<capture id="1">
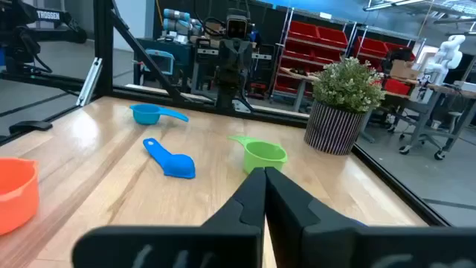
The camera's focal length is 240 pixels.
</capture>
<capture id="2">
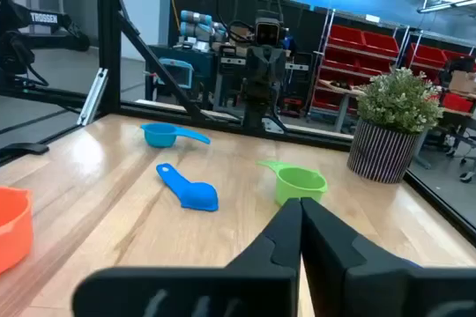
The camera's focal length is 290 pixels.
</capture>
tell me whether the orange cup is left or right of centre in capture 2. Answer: left
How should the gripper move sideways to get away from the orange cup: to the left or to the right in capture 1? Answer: right
